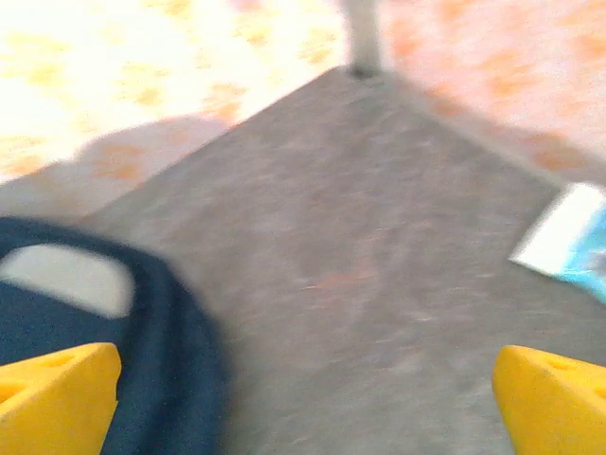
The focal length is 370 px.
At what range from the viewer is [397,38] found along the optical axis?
46.3cm

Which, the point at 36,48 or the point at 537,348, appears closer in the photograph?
the point at 537,348

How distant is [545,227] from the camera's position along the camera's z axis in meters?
0.280

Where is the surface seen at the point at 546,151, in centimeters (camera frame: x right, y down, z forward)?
(24.9, -7.6, 38.1)

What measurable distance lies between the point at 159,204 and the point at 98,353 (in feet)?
1.170

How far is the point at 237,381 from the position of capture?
0.901 ft

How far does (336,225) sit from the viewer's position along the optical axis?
13.50 inches

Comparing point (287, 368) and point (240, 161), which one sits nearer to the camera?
point (287, 368)

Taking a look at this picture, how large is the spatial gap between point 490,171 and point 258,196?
0.227 metres

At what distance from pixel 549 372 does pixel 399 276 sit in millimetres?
225

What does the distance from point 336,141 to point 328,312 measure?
20.3cm

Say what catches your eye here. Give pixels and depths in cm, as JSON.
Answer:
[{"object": "blue-and-white packet", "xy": [568, 242], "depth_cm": 26.5}]

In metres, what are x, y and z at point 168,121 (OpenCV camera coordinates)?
(-0.161, -0.119, 0.427)

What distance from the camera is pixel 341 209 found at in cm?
35.2

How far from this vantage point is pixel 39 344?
25.0cm

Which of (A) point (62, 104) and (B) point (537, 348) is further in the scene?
(A) point (62, 104)

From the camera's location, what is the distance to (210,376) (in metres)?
0.230

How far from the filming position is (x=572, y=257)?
25.9 centimetres
